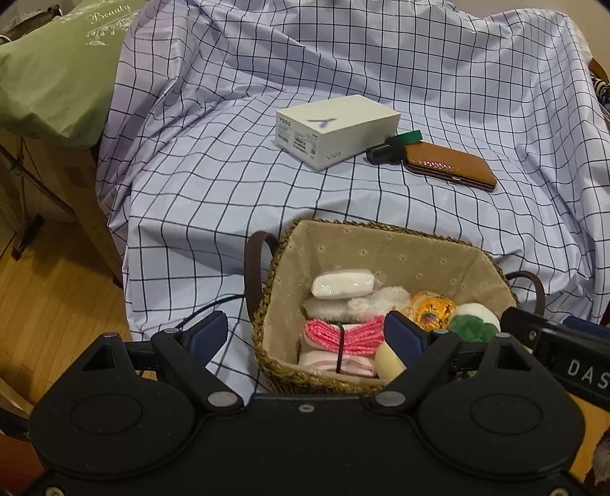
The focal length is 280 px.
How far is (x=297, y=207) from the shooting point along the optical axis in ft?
0.985

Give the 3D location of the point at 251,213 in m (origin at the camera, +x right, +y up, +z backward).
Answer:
(-0.061, 0.038, -0.302)

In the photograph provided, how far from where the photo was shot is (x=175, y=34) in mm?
347

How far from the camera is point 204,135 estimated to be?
1.285 feet

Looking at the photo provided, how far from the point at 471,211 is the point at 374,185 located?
0.437ft

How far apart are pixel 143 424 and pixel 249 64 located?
624mm

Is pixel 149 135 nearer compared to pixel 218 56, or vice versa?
pixel 149 135

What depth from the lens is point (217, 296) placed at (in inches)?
12.16

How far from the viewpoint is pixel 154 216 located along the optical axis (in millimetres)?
301

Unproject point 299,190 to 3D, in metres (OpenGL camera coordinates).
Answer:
(-0.010, 0.067, -0.322)

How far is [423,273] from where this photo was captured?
12.06 inches

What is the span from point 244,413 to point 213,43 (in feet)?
2.138

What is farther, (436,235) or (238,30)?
(238,30)

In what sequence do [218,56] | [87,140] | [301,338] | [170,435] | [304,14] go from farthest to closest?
[218,56], [304,14], [87,140], [301,338], [170,435]

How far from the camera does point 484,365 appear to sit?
6.6 cm

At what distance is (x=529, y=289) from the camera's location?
29.3cm

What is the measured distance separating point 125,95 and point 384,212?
15.10 inches

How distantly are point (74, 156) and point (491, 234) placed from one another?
2.319 ft

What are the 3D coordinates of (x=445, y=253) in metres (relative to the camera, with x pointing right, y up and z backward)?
(0.154, -0.004, -0.294)

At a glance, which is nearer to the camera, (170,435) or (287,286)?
(170,435)

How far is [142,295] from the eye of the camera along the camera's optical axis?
1.012ft

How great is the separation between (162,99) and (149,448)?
0.468 metres

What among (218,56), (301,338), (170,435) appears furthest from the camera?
(218,56)
